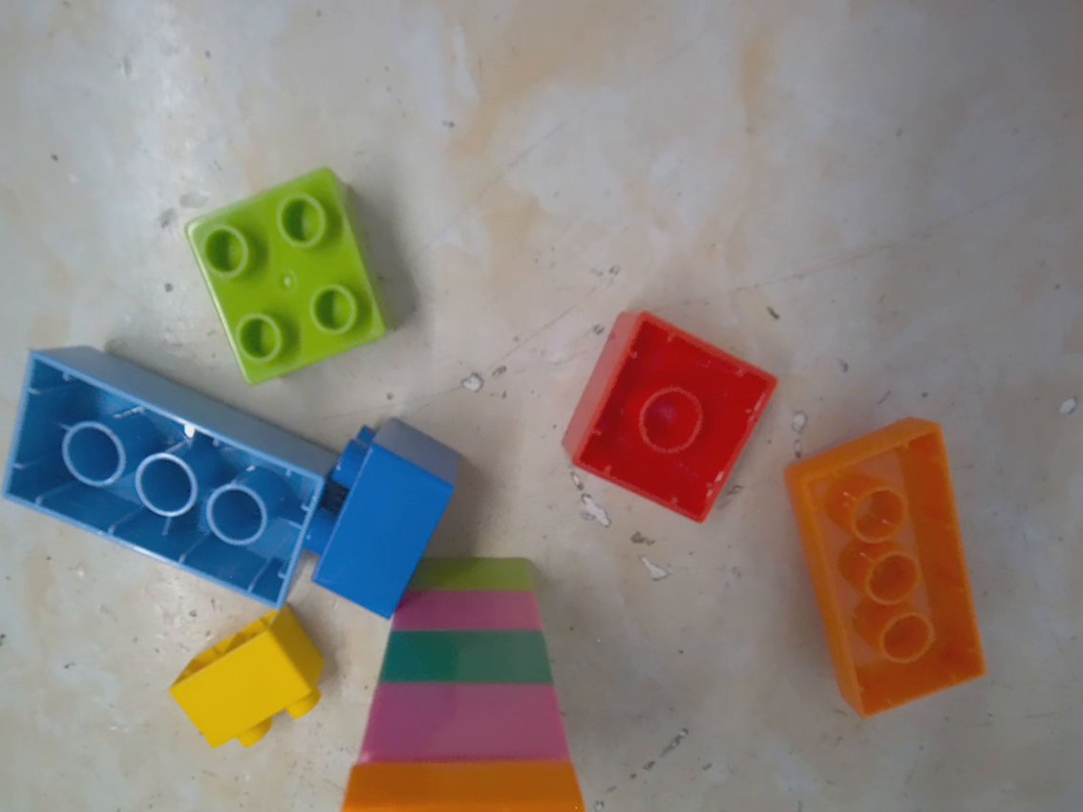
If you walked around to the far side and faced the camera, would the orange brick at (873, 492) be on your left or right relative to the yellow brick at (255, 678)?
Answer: left
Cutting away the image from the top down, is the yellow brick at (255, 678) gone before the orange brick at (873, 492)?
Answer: no
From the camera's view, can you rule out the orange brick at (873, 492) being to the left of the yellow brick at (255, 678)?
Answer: yes
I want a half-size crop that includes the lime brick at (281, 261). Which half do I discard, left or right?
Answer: right
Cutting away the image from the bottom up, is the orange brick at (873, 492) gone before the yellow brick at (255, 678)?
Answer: no
